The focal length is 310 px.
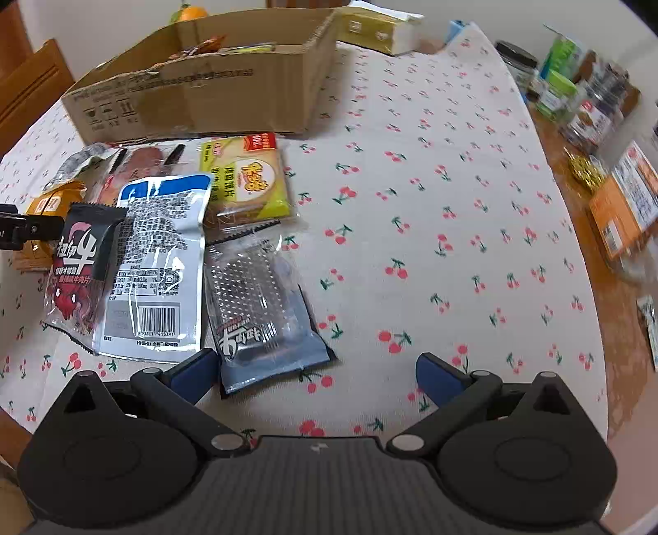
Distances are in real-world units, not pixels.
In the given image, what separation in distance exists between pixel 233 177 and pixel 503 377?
0.677ft

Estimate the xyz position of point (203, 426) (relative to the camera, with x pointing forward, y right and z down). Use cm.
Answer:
(6.1, -2.7, 3.3)

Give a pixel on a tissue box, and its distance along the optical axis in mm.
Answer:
(378,29), 327 mm

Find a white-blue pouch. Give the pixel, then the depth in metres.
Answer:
(156, 263), 0.154 metres

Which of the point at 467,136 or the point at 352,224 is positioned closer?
the point at 352,224

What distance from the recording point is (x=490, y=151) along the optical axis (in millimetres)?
246

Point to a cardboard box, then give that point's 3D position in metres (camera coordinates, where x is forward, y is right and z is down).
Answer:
(197, 95), at (0.196, -0.097, -0.149)

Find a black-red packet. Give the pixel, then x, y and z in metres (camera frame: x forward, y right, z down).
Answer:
[82,263], at (0.142, -0.142, -0.011)

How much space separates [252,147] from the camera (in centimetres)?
20.1

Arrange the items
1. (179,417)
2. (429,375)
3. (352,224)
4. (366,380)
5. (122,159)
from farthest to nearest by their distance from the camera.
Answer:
(122,159)
(352,224)
(366,380)
(429,375)
(179,417)

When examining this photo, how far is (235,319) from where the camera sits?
0.153m

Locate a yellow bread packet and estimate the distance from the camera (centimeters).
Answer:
[246,181], 18.4 centimeters

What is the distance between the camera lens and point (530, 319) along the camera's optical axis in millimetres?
164

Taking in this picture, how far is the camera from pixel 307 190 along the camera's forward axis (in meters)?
0.206

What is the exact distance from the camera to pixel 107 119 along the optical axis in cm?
21.0

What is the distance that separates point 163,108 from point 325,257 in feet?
0.631

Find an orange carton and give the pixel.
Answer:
(625, 205)

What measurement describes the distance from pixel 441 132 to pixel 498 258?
14.6cm

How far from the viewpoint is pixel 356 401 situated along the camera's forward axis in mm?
141

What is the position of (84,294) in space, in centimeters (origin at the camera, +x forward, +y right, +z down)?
(14.1, -13.8, 0.7)

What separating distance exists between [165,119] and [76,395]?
24.2 cm

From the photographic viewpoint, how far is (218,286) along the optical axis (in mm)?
161
